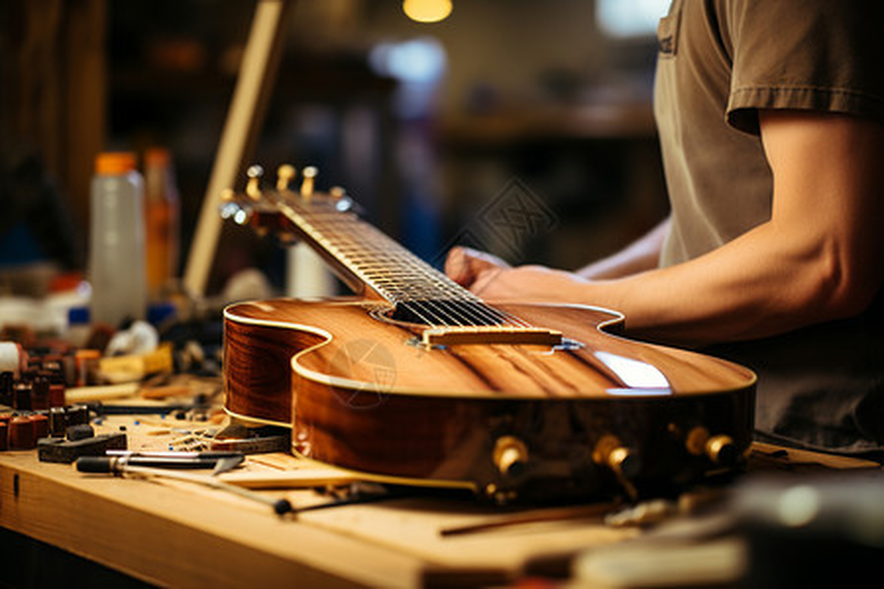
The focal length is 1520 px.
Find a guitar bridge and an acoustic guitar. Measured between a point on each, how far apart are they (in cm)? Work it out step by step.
Guitar bridge: at (490, 336), depth ≈ 144.6 cm
Acoustic guitar: at (466, 375), depth ≈ 132.6 cm
Difference across the image ≈ 3.9 cm
Depth difference = 144.6 - 132.6 = 12.0 cm
Straight-line distance = sqrt(difference across the image^2 + depth difference^2) = sqrt(3.9^2 + 12.0^2) = 12.6 cm
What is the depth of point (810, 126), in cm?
147.5
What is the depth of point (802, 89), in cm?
146.6
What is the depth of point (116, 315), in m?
2.129
